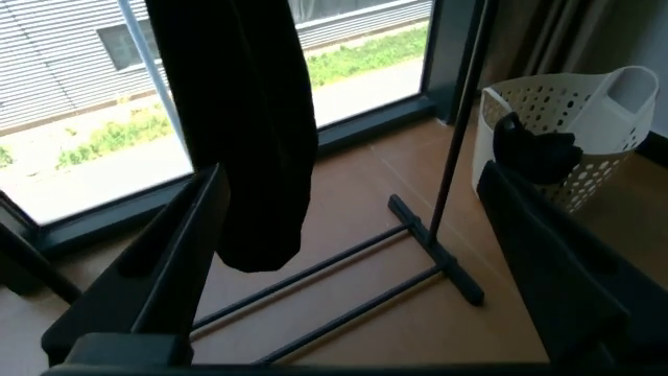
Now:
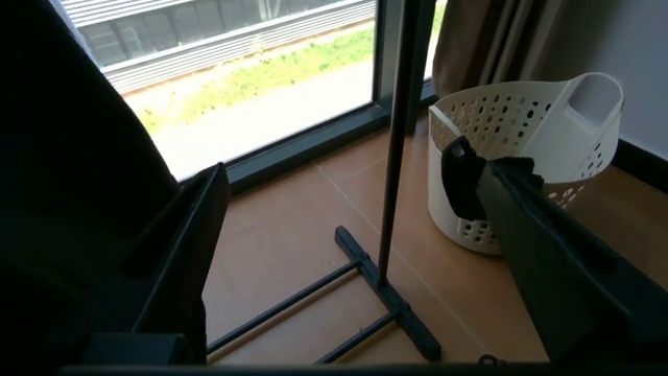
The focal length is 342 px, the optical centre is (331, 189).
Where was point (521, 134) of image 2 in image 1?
[560, 122]
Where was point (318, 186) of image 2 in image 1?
[370, 162]
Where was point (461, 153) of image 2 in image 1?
[512, 126]
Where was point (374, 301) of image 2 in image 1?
[423, 255]
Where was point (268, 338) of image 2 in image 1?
[334, 280]
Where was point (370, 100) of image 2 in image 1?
[417, 92]
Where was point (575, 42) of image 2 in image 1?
[616, 42]
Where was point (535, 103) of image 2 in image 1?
[576, 94]
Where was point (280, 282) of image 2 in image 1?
[340, 237]
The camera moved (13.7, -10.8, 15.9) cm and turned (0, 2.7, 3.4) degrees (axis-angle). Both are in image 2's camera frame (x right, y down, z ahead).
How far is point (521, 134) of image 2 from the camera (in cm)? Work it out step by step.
In image 1: (560, 122)
Lens distortion: small
Corrected for the turn = (560, 122) rotated by (0, -2.7, -3.4) degrees = (533, 111)
Parallax in y = 111 - 134 = -23 px
Pixels from centre = 111 - 189 = -78 px
Depth = (focal length * move down - pixels from centre * move ahead) / parallax = (342 * (-10.8) - (-78) * 15.9) / (-23) = (-3693.6 - (-1240.2)) / (-23) = -2453.4 / (-23) = 106.7 cm
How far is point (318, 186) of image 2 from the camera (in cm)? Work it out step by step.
In image 1: (370, 162)
Lens distortion: small
Corrected for the turn = (370, 162) rotated by (0, -2.7, -3.4) degrees = (352, 160)
Parallax in x = 352 - 318 = 34 px
Pixels from centre = 352 - 331 = 21 px
Depth = (focal length * move right - pixels from centre * move ahead) / parallax = (342 * 13.7 - 21 * 15.9) / 34 = (4685.4 - 333.9) / 34 = 4351.5 / 34 = 128.0 cm
